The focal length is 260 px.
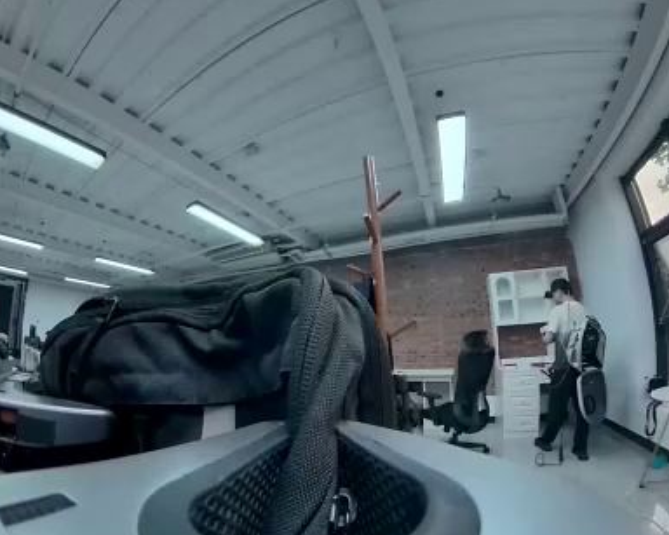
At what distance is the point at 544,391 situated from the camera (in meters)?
2.472

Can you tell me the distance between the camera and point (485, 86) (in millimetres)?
1680

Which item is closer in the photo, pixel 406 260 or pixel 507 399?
pixel 507 399

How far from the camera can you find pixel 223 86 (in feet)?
5.464

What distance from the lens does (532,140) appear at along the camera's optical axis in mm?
2141

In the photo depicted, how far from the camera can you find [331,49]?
1484 mm

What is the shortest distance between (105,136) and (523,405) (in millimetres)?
4985

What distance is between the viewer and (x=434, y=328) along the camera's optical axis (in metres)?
3.430

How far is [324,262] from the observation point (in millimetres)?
4402

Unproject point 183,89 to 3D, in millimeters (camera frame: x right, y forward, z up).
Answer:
(-1096, 1620, 1362)

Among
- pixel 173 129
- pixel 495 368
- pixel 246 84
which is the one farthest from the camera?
pixel 495 368

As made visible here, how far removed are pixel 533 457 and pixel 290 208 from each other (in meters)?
3.838

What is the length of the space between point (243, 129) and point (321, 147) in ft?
2.386

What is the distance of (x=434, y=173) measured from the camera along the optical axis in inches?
108.86

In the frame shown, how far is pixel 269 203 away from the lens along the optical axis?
3.303m

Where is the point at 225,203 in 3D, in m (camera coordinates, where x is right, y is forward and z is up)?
(-1.358, 3.135, 0.832)

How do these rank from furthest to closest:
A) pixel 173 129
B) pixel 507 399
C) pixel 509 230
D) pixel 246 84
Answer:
pixel 509 230 > pixel 507 399 > pixel 173 129 > pixel 246 84

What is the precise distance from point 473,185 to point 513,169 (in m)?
0.494

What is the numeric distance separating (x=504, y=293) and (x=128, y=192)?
4879 millimetres

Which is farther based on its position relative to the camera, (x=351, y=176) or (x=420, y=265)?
(x=420, y=265)

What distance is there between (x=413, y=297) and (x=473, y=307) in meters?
0.824

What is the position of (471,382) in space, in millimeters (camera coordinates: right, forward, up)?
(1144, 1923, -926)

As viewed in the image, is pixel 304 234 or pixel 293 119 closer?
pixel 293 119
